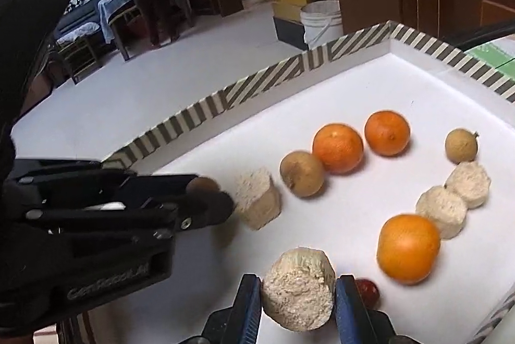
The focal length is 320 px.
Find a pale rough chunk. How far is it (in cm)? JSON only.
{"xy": [297, 296], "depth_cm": 11.3}
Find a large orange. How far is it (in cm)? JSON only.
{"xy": [407, 249], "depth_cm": 13.9}
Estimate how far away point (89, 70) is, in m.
3.039
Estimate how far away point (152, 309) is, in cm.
16.8
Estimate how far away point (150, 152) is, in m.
0.221
